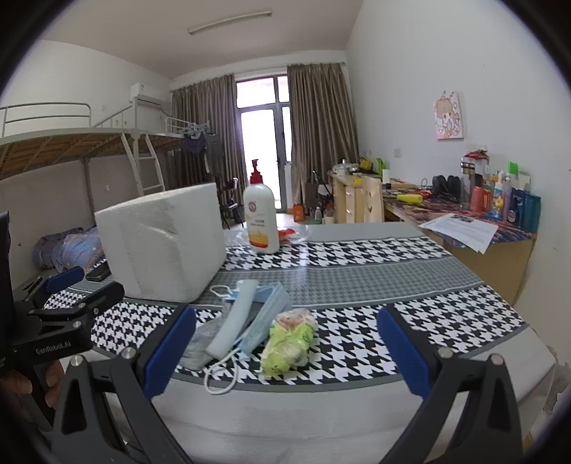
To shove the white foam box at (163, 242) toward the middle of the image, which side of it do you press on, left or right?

left

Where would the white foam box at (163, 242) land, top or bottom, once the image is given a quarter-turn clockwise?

top

